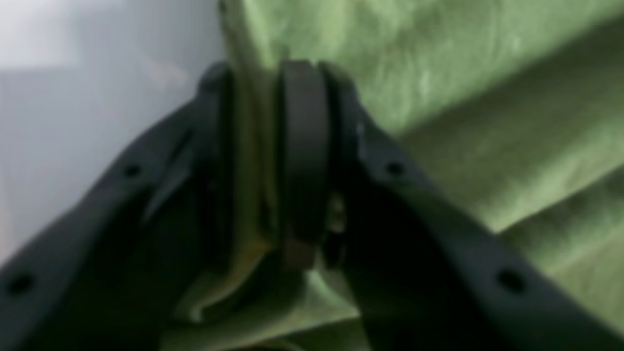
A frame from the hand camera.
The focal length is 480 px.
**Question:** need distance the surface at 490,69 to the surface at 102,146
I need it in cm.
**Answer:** 11.1 centimetres.

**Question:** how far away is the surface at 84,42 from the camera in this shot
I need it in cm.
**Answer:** 10.9 centimetres.

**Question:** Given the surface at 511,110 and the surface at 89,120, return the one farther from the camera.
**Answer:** The surface at 511,110.

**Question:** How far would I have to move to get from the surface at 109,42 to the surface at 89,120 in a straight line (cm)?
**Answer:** 2.0 centimetres.

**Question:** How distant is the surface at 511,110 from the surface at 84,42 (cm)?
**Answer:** 12.0 centimetres.

